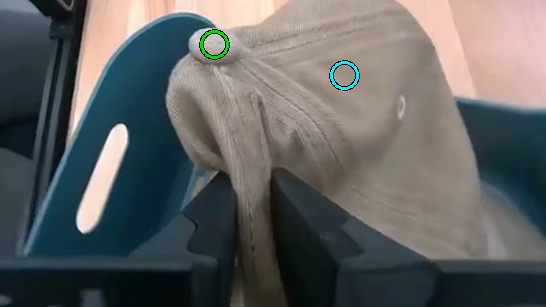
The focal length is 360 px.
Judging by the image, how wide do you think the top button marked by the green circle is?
1.5 centimetres
